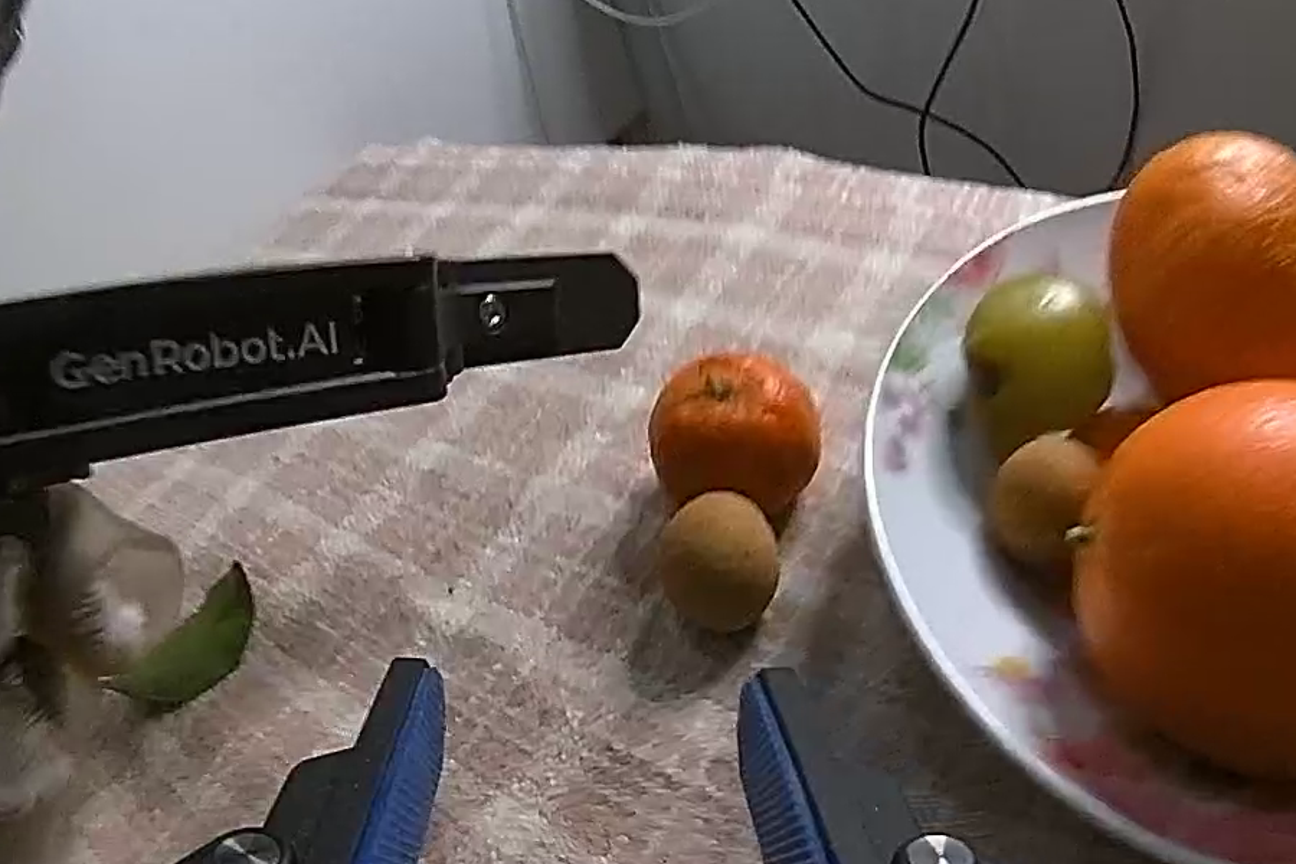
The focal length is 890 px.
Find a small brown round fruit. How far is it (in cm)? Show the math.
Pixel: (716, 558)
Endpoints: (718, 491), (718, 631)
Apparent span = 631 - 491 = 140 px
True span ≈ 2.9 cm
Distance from the camera = focal length * true span / apparent span = 890 * 2.9 / 140 = 18.4 cm
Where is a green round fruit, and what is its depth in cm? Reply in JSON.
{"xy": [1036, 343], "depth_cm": 15.9}
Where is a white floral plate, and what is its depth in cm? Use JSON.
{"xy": [995, 635], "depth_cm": 14.1}
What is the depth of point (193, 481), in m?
0.288
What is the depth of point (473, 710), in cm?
19.5
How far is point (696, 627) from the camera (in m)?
0.193
